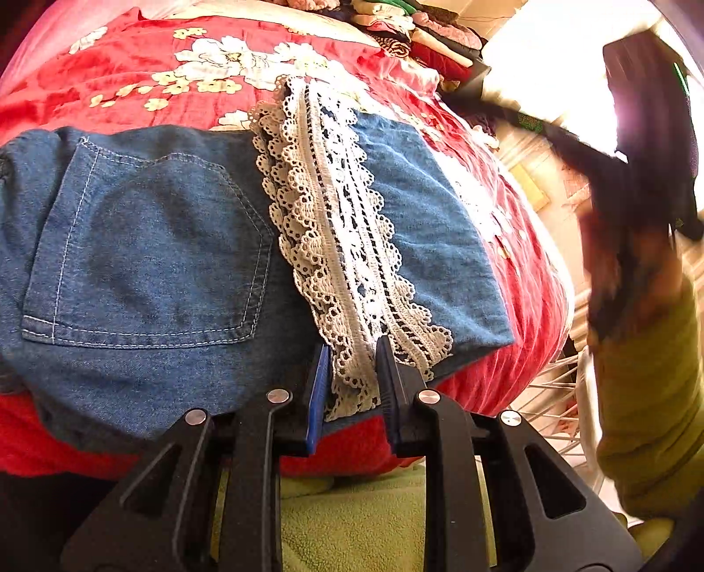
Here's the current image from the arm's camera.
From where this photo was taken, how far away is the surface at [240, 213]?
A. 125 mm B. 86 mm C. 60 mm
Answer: A
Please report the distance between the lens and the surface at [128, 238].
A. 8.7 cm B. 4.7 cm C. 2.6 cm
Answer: A
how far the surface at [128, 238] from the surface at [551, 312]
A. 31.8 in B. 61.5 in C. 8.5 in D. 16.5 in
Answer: D
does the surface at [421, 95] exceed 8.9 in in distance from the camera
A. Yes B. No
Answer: A
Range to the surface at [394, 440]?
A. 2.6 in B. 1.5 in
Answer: A
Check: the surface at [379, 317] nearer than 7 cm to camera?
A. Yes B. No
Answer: B
